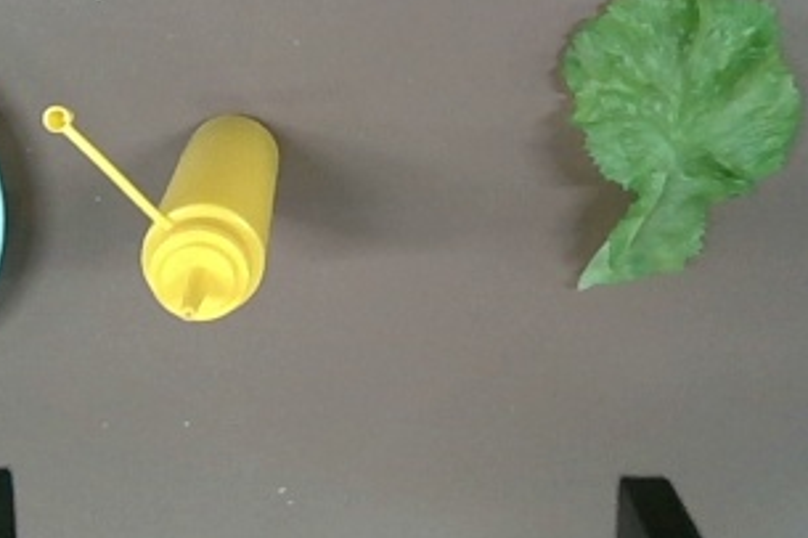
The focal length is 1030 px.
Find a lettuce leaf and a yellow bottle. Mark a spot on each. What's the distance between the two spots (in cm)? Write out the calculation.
Lettuce leaf: at (684, 88), depth: about 51.2 cm
Yellow bottle: at (207, 242), depth: about 38.6 cm
Gap in the image plane: about 22.4 cm
Depth gap = 51.2 - 38.6 = 12.6 cm
Distance = sqrt(gap in the image plane^2 + depth gap^2) = sqrt(22.4^2 + 12.6^2) = 25.7 cm
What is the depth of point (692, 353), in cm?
56.5
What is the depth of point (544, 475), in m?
0.585
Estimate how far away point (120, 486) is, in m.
0.586
